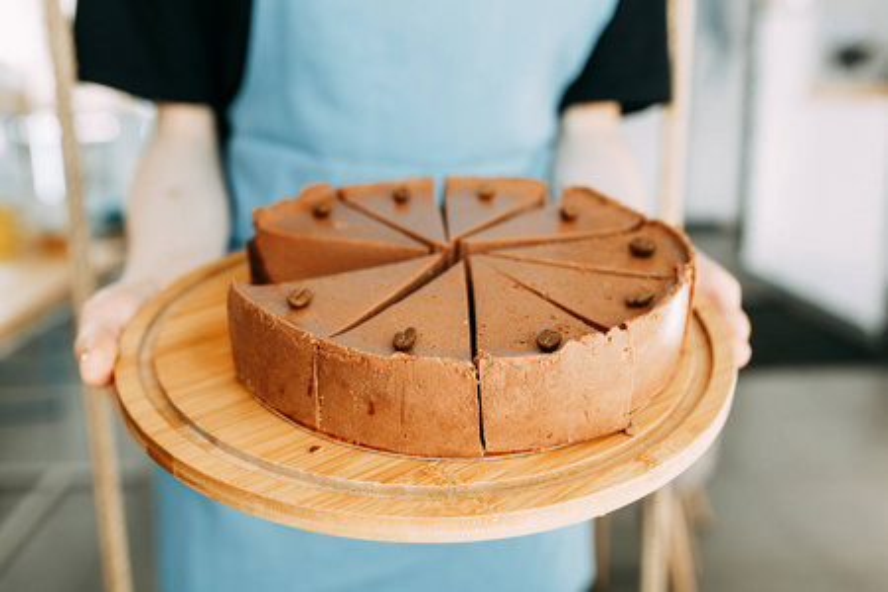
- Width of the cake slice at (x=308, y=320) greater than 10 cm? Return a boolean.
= False
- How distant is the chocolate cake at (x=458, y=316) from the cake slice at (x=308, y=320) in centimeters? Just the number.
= 7.9
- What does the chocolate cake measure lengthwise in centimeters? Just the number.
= 24.1
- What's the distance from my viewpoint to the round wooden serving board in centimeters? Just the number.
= 52.9
